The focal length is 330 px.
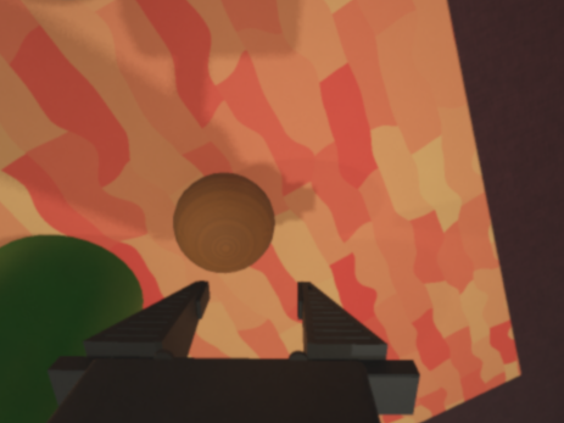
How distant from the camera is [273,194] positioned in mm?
194

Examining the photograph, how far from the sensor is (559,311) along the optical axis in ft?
4.593

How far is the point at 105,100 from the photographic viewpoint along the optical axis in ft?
0.522

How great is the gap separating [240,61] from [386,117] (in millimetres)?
85

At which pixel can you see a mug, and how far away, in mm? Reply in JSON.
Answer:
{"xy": [37, 326], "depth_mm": 130}

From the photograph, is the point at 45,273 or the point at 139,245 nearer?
the point at 45,273

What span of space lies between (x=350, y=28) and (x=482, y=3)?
921mm

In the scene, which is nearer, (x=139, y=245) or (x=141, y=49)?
(x=141, y=49)

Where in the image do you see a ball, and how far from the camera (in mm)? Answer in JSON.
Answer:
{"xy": [223, 222], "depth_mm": 143}

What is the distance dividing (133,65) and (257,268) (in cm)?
13.1

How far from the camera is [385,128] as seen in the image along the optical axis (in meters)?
0.188

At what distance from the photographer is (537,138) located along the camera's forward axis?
1.022 metres

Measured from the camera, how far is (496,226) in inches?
44.97

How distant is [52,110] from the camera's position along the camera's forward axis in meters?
0.157

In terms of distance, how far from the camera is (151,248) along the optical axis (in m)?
0.195

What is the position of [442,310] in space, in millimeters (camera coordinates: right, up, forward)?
(127, -78, 259)

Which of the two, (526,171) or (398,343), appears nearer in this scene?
(398,343)

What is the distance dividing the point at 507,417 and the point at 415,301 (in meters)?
2.070

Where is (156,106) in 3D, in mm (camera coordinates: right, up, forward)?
(-62, 51, 164)
